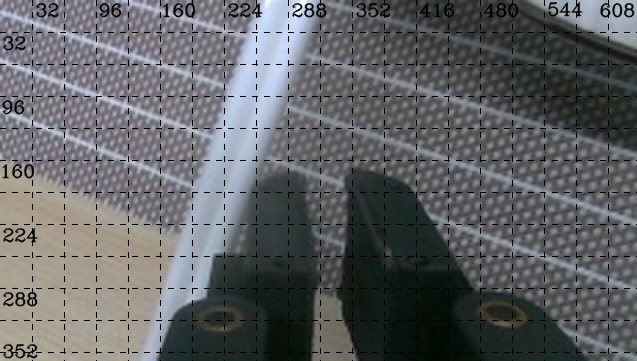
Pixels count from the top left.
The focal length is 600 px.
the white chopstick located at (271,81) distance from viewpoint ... 10.0 cm
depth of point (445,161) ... 13.4 cm
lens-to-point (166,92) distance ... 14.8 cm
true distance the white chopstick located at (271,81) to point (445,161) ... 5.1 cm
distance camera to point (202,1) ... 14.7 cm
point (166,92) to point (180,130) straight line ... 1.1 cm
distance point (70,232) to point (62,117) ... 3.1 cm
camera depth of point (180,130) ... 14.7 cm
